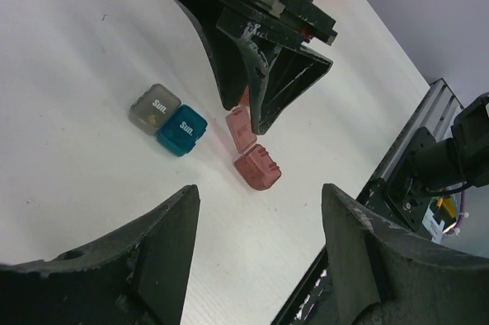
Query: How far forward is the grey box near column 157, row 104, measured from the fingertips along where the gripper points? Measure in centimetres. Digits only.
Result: 11.6
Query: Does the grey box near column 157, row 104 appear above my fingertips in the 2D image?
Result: yes
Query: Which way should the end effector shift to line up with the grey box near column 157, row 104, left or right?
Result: left
